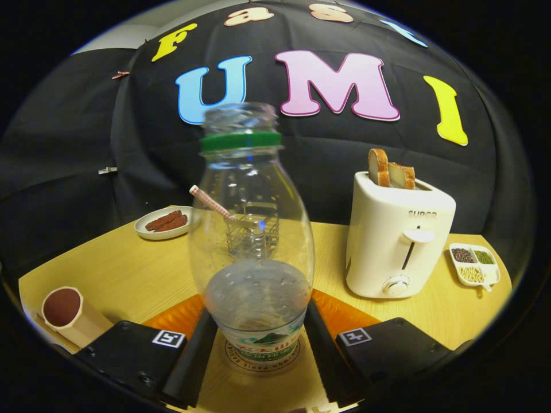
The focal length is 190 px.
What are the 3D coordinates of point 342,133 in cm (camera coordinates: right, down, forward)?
(18.1, -22.1, 44.3)

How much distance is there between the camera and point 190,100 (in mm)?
549

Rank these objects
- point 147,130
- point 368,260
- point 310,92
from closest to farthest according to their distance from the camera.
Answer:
point 368,260, point 310,92, point 147,130

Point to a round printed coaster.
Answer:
(263, 367)

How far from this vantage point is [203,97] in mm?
531

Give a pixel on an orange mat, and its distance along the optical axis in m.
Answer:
(177, 319), 0.083 m

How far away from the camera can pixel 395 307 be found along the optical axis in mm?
171

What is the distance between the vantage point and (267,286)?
0.078 m

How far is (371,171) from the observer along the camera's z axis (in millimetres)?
255

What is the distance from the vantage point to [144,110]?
24.87 inches

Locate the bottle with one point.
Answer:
[251,171]

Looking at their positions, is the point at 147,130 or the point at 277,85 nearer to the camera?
the point at 277,85

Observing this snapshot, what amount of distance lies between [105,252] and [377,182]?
0.607 metres

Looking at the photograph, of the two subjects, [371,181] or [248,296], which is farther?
[371,181]

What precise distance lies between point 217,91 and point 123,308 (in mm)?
718

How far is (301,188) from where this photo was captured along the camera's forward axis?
20.96 inches

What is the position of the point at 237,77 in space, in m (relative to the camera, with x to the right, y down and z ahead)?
(-0.114, -0.496, 0.471)

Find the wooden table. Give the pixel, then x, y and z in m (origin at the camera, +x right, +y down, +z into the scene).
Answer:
(119, 269), at (-0.315, 0.145, 0.262)

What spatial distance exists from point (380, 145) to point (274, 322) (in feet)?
1.665

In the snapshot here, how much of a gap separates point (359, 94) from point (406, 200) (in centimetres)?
43.0

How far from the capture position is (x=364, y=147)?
0.435 metres
